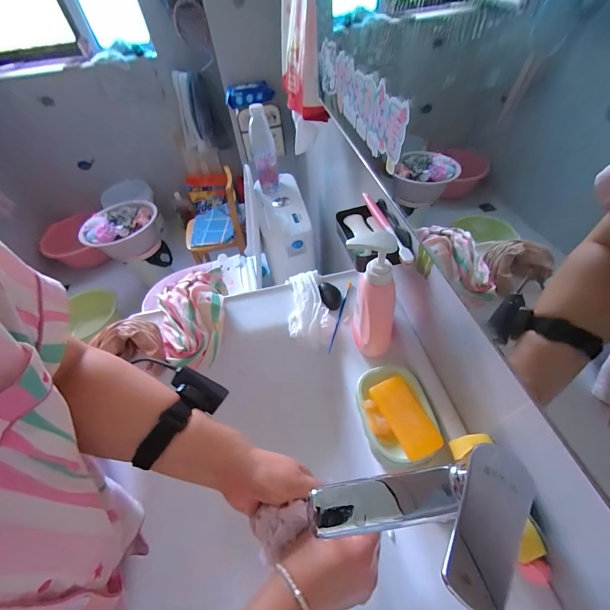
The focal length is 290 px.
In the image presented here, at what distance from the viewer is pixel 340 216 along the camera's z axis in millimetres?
508

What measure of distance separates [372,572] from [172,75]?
218.5cm

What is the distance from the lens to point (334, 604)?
277mm

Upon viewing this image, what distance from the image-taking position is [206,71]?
1.500m

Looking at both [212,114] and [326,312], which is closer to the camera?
[326,312]

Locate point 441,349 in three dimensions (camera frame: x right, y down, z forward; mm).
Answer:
(201, 65, 428)

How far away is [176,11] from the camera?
1364 millimetres

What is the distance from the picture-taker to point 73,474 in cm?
25.4

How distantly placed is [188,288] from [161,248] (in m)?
1.486

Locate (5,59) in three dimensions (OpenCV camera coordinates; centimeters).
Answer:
(-163.0, -133.8, 158.6)

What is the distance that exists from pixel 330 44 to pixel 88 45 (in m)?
2.191

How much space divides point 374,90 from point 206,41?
1632mm

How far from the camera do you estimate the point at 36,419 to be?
0.222 metres

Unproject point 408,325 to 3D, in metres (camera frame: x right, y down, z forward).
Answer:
(0.170, 0.033, 0.477)

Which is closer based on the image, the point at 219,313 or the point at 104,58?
the point at 219,313

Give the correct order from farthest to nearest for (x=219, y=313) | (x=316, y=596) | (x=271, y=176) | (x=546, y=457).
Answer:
(x=271, y=176) → (x=219, y=313) → (x=546, y=457) → (x=316, y=596)

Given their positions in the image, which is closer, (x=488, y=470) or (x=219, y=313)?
(x=488, y=470)

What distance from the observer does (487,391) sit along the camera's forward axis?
14.45 inches

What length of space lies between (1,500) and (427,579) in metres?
0.442

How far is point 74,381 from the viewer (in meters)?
0.289

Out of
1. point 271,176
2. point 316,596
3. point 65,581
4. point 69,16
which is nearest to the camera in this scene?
point 65,581

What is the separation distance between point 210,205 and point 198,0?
3.766 feet

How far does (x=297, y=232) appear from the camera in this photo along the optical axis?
0.862 m
